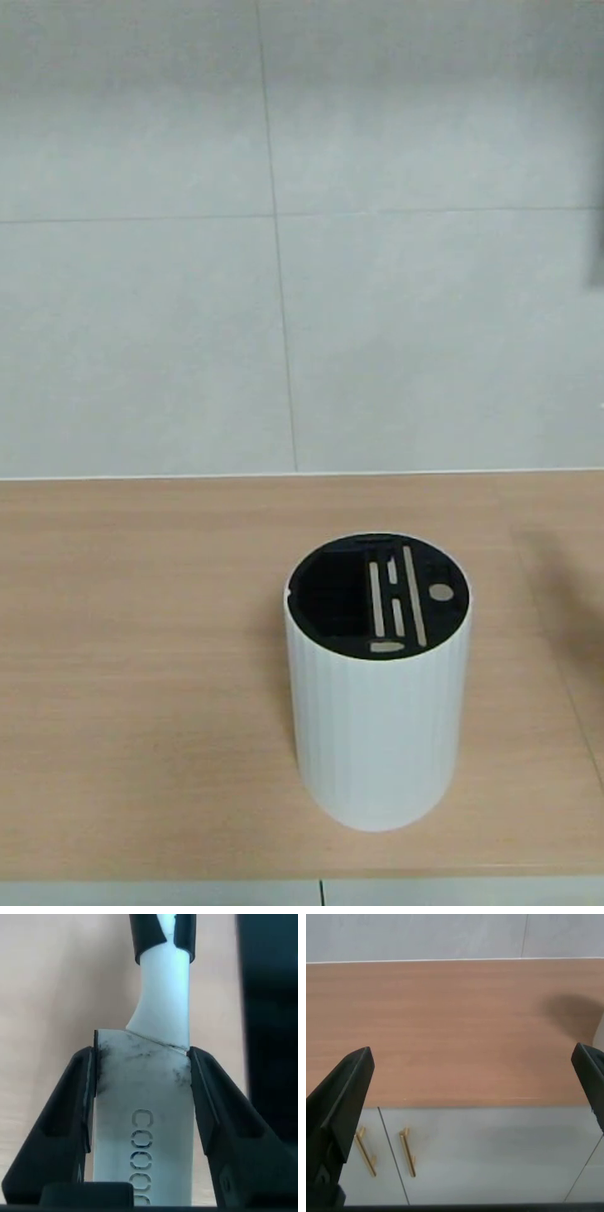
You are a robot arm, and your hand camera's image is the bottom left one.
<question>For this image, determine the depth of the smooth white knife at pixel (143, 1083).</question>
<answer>About 4.8 in.</answer>
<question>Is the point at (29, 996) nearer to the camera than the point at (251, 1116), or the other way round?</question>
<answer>The point at (251, 1116).</answer>
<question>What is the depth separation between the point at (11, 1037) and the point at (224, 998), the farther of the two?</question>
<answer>About 2.0 in.</answer>
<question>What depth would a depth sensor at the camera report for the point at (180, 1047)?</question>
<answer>About 5.1 in.</answer>
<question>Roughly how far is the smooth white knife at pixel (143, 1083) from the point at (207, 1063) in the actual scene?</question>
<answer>About 1.1 in.</answer>
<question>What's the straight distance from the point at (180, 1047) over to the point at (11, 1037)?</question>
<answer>About 8.2 in.</answer>
